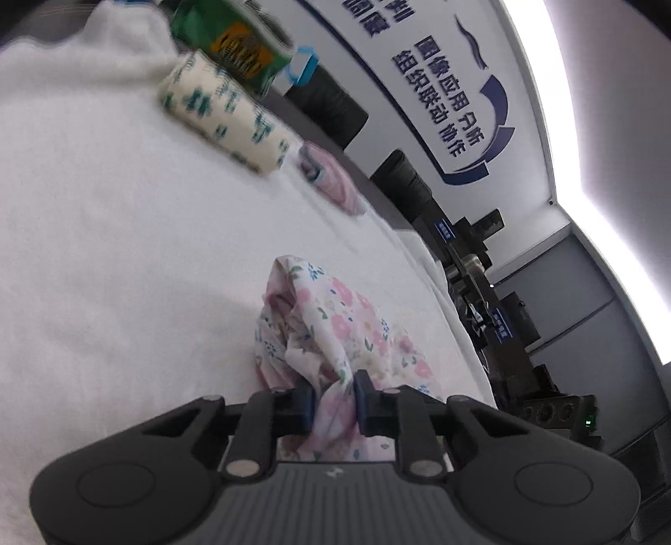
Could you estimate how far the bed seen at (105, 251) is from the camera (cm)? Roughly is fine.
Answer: approx. 13 cm
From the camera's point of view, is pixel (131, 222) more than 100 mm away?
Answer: yes
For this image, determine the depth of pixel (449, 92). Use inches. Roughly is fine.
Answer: approx. 90 in
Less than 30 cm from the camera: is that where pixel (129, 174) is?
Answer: yes
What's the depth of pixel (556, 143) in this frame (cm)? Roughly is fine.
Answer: approx. 270 cm
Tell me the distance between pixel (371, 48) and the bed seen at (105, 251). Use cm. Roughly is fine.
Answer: approx. 271 cm
